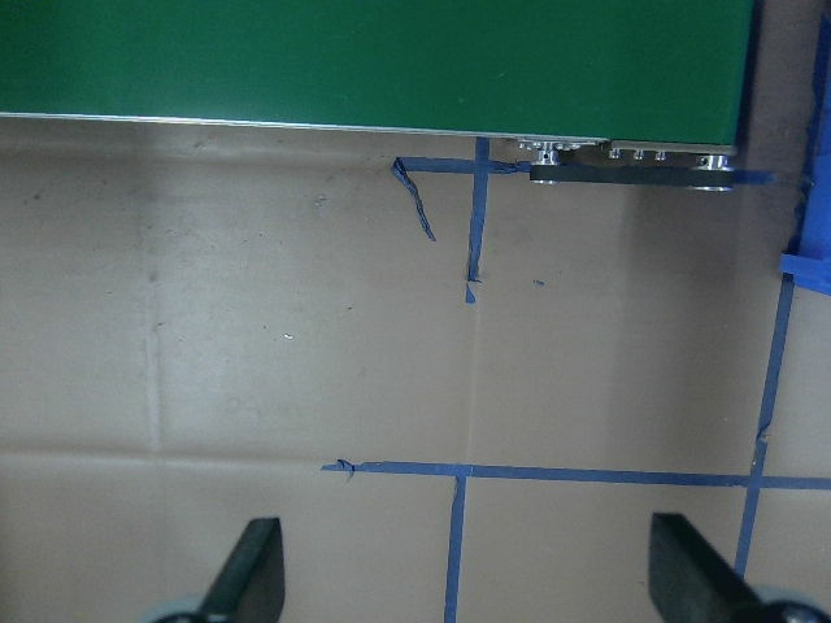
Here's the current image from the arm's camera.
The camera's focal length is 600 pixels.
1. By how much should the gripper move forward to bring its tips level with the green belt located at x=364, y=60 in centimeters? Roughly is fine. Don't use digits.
Twenty-three centimetres.
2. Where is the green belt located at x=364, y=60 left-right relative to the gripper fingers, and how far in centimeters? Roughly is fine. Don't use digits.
Left: five centimetres.
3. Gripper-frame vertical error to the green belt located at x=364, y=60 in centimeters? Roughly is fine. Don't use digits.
Up: nineteen centimetres.
